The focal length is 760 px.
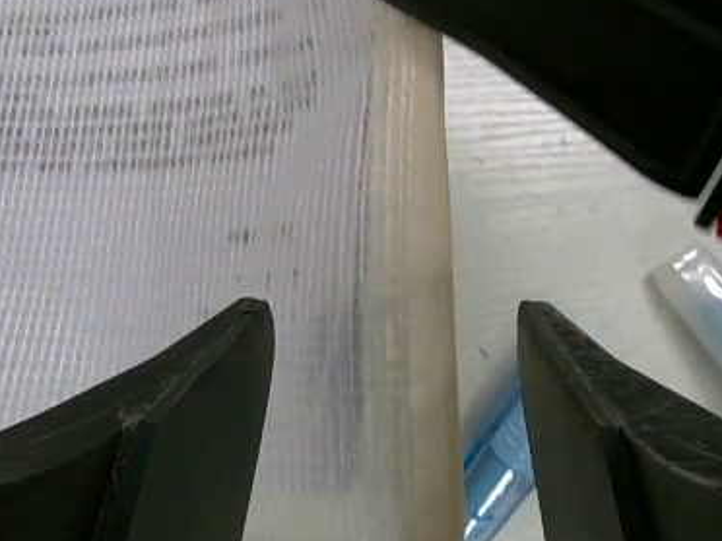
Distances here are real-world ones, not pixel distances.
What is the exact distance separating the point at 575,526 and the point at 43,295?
16.7 cm

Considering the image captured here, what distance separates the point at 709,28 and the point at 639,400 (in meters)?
0.059

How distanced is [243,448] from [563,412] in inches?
2.18

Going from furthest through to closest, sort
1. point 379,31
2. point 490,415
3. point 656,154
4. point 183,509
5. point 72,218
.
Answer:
1. point 490,415
2. point 72,218
3. point 379,31
4. point 656,154
5. point 183,509

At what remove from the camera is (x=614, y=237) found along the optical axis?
0.267 meters

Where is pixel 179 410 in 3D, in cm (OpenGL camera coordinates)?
(-2.2, -1.7, -9.6)

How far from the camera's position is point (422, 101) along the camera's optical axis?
14.7 cm

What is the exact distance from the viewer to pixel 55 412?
95mm

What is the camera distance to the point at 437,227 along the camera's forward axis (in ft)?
0.470

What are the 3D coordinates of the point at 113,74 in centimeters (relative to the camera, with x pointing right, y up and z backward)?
(-6.9, 5.5, -21.4)

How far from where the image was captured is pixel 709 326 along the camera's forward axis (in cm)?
25.3

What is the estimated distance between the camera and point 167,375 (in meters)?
0.105

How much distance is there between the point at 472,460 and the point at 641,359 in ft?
0.237

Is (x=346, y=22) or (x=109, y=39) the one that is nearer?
(x=346, y=22)

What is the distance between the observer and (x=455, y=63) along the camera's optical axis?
0.875ft

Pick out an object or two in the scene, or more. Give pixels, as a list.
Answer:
- mesh pouch (51,105)

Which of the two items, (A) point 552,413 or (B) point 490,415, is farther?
(B) point 490,415

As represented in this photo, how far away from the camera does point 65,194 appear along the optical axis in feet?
0.705
